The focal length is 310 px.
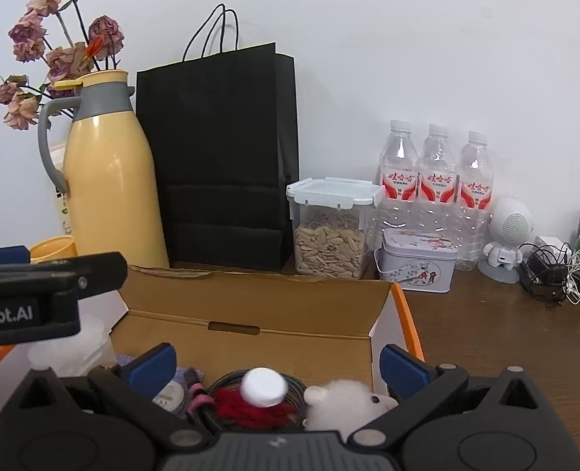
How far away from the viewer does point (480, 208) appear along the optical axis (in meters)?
0.418

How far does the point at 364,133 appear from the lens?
1.587 ft

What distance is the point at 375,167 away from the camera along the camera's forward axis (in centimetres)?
49.9

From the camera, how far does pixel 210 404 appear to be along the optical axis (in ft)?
0.642

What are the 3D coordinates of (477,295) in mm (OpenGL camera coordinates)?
(273, -79, -390)

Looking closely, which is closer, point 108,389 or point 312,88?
point 108,389

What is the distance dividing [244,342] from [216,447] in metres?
0.269

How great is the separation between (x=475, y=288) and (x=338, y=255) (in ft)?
0.733

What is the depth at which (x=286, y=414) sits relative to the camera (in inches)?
7.19

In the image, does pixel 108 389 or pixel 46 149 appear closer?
pixel 108 389

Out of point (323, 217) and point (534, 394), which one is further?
point (323, 217)

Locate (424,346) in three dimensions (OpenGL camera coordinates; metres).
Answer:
(0.144, -0.114, -0.296)

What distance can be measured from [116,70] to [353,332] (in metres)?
0.438

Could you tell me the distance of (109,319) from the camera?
309 mm

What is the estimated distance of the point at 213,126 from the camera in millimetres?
424

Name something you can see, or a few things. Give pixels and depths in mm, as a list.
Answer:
- white plush (342, 398): 177 mm
- white round cap (264, 387): 192 mm

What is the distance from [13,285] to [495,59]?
61.8 cm

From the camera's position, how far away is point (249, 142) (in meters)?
0.414
